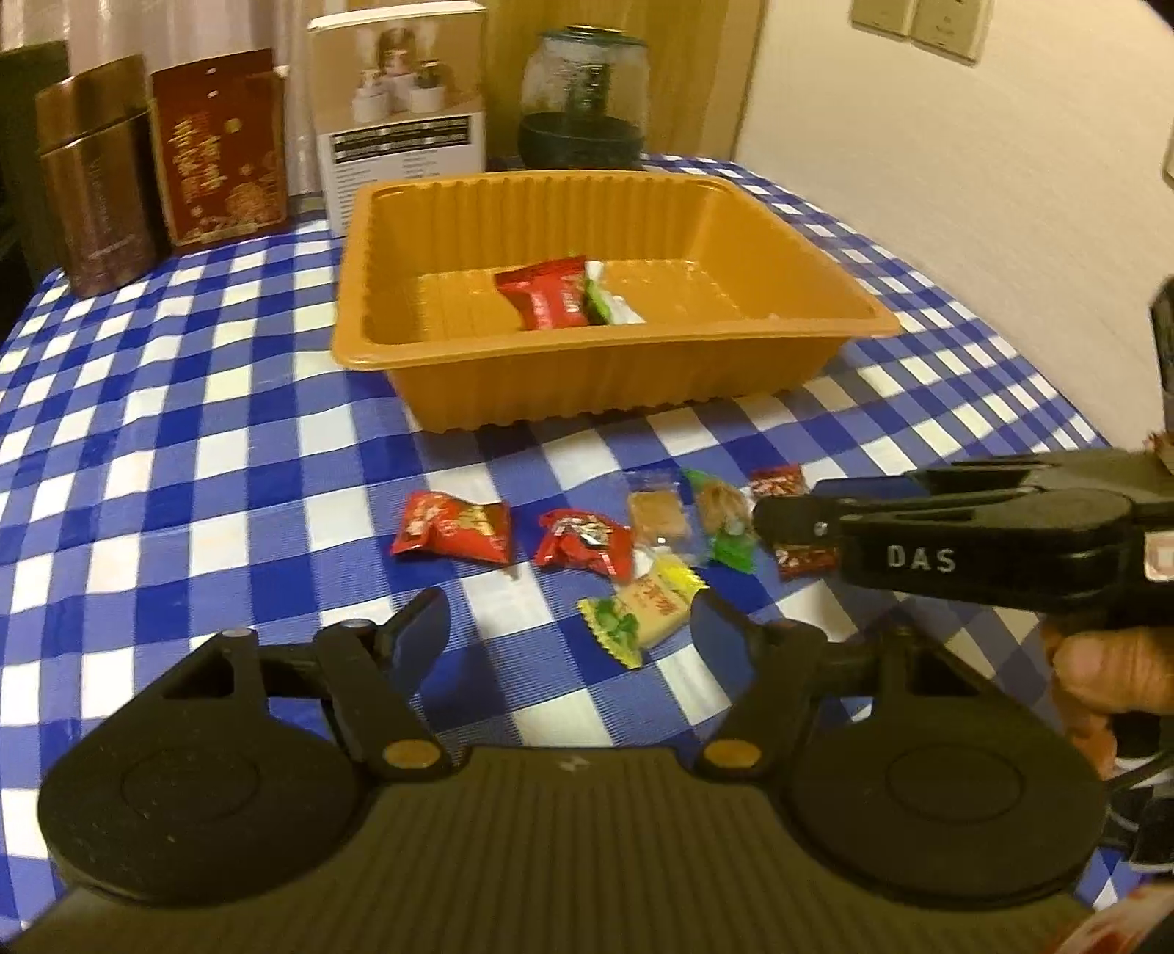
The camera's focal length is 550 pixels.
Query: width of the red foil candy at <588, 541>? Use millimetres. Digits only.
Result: 21
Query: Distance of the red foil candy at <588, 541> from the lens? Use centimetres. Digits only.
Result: 20.0
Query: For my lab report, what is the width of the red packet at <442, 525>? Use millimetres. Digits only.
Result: 22
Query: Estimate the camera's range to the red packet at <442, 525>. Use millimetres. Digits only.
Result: 199
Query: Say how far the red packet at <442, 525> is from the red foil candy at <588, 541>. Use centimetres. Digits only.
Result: 5.5
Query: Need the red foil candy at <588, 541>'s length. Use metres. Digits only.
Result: 0.034
